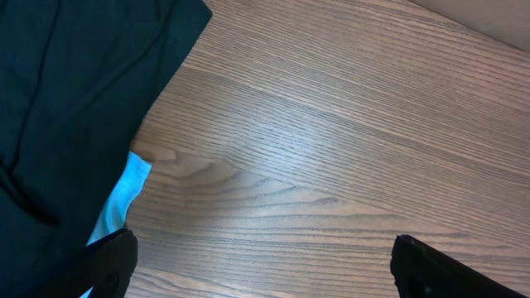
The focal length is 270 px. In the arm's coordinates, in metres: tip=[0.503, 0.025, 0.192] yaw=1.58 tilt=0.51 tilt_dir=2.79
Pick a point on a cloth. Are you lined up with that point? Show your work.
Cloth: pixel (94, 52)
Where the gripper would land: (228, 183)
Offset right in the picture ~ -0.127 m
Offset up in the picture ~ 0.123 m
Picture right, in the arm's axes = (cos(yaw), sin(yaw)) = (cos(1.58), sin(1.58)) = (-0.009, 1.000)
Picture up, in the arm's axes = (-sin(yaw), cos(yaw)) = (-1.000, -0.009)
Move = offset right * picture right + offset up * picture up = -0.127 * (-0.009, 1.000) + 0.123 * (-1.000, -0.009) = (-0.122, -0.128) m
Target = tip + move = (0.503, 0.025) + (-0.122, -0.128) = (0.381, -0.103) m
Length of the move = sqrt((-0.122)**2 + (-0.128)**2) = 0.177 m
Lined up (within 0.02 m)? 0.177 >= 0.02, so no
